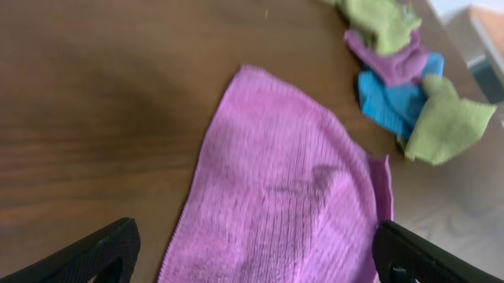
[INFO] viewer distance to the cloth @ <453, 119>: 0.394 m.
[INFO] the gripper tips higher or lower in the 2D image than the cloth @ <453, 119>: Lower.
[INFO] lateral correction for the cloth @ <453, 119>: Right.
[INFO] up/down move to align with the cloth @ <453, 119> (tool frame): 0.069 m down.
